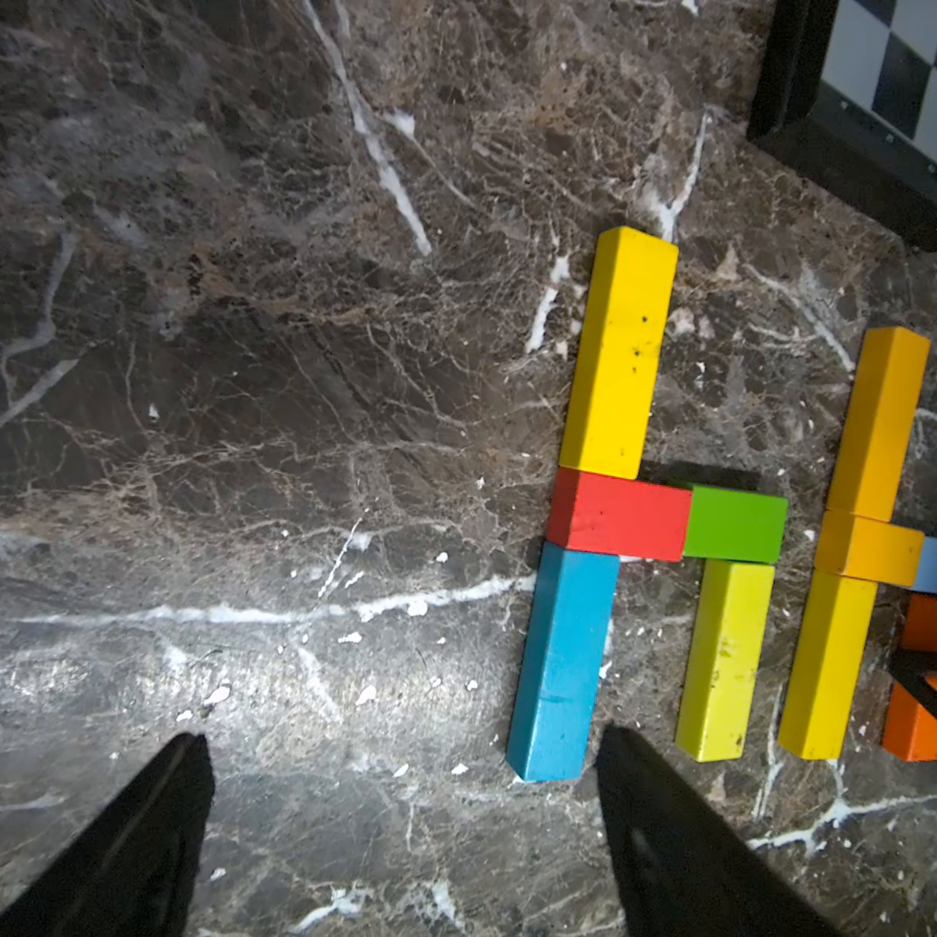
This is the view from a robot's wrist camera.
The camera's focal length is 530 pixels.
the long yellow painted bar at [839, 607] max extent	9.1 cm
the long yellow painted bar at [839, 607] compared to the short red-orange painted block at [609, 515], nearer	The short red-orange painted block
point-to-point distance the short red-orange painted block at [609, 515]–the long yellow painted bar at [839, 607]	15.8 cm
